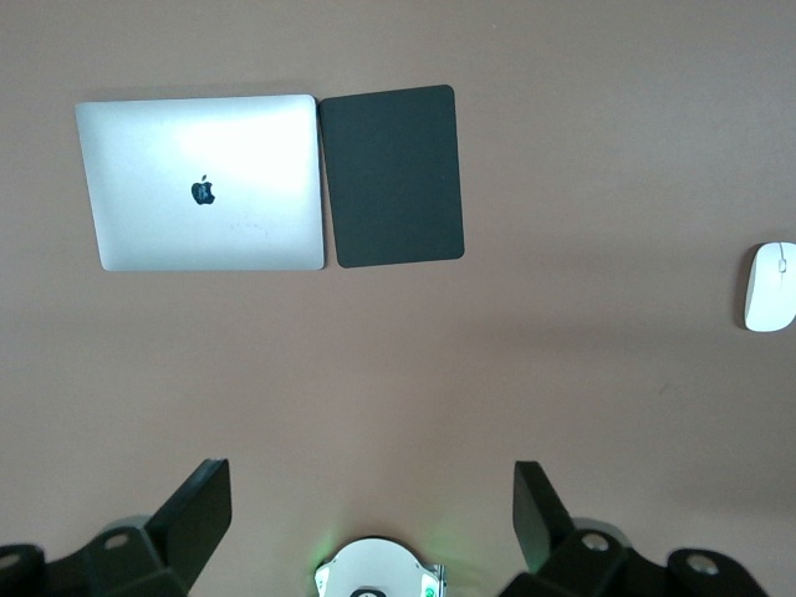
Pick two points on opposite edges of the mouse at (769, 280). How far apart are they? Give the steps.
Physical size ≈ 11.1 cm
Edge pixels: (769, 243), (769, 331)
Apparent size = 331 − 243 = 88 px
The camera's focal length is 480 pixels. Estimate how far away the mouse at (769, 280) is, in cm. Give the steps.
Depth = focal length × physical size / apparent size = 480 × 11.1 / 88 = 60.5 cm
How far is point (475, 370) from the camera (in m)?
0.652
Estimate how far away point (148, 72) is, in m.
0.584
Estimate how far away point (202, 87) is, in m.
0.584
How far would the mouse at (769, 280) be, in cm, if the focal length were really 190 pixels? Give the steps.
Depth = focal length × physical size / apparent size = 190 × 11.1 / 88 = 24.0 cm
